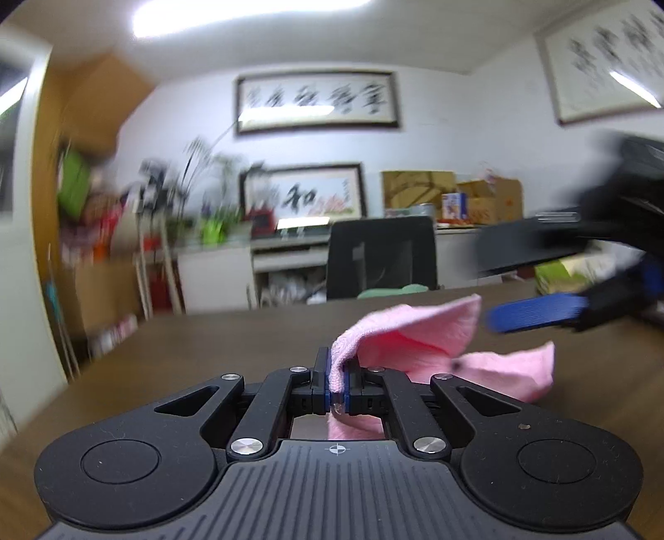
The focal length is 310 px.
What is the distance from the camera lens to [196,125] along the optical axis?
1.85 meters

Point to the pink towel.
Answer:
[419, 345]

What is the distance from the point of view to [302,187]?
2.03 m

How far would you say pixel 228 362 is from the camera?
381mm

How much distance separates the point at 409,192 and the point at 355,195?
39.2cm

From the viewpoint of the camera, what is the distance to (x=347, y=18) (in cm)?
132.9

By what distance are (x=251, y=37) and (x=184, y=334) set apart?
1.89m

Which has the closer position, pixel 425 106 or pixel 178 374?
pixel 178 374

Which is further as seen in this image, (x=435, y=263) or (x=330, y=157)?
(x=330, y=157)

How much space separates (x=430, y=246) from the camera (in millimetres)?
1136

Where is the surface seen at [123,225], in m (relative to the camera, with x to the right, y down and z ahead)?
(-1.297, -0.340, 1.514)

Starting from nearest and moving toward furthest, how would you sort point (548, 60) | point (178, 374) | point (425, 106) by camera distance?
point (178, 374)
point (548, 60)
point (425, 106)

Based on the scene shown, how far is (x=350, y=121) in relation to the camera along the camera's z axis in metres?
1.99

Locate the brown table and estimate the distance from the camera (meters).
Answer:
(208,353), 0.410 meters

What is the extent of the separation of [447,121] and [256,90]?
1.44 m

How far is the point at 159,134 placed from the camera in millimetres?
1814

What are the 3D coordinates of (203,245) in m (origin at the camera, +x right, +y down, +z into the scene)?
(-0.721, -0.196, 1.542)

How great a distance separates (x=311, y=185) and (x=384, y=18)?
1.24 meters

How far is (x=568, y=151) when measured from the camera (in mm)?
1216
